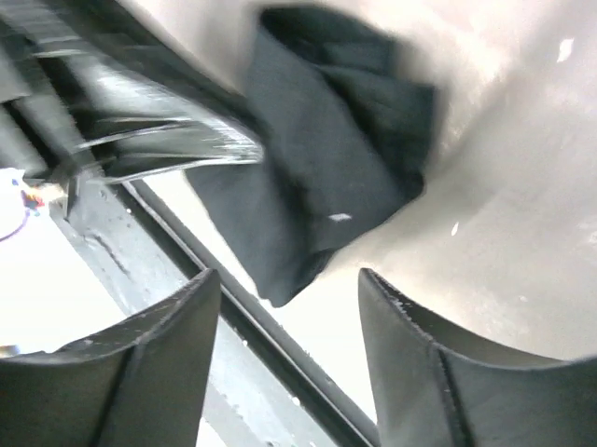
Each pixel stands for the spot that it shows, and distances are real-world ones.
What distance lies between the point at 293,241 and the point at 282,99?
2.43 inches

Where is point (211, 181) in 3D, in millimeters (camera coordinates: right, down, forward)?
(-45, -24, 189)

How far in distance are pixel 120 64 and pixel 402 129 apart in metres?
0.109

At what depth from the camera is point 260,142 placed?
170 millimetres

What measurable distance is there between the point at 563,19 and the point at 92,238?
379 millimetres

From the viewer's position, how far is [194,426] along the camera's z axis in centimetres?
10.9

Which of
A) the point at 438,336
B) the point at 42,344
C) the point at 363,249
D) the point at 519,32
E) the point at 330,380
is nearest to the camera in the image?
the point at 438,336

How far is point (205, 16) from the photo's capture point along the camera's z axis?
204 mm

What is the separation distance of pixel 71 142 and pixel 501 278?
18.9 cm

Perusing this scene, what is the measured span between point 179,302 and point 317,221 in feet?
0.247

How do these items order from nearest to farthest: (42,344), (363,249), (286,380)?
(363,249), (286,380), (42,344)

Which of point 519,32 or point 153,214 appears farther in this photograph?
point 153,214

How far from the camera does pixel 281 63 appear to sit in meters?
0.148

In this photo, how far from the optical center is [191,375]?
10.6 centimetres

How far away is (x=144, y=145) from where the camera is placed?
0.171 metres

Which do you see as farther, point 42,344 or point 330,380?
point 42,344

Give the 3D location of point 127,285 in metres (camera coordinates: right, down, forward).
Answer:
(-0.159, 0.055, 0.338)

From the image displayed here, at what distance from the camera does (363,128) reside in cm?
14.0

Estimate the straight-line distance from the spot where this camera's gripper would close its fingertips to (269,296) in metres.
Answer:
0.034

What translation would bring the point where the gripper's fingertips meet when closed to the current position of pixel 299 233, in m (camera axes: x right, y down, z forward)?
(0.004, -0.017, 0.016)

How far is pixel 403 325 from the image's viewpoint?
9.0 cm

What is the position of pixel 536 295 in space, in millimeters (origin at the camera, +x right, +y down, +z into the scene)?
(95, 27, 144)

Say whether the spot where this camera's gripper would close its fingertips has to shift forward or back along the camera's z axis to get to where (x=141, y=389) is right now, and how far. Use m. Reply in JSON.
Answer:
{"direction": "back", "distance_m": 0.078}

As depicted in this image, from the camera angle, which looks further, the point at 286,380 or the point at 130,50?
the point at 286,380

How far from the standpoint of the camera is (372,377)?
0.122 meters

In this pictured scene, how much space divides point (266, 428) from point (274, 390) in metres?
0.039

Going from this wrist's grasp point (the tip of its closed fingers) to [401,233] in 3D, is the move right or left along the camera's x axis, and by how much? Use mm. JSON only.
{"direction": "right", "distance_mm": 52}
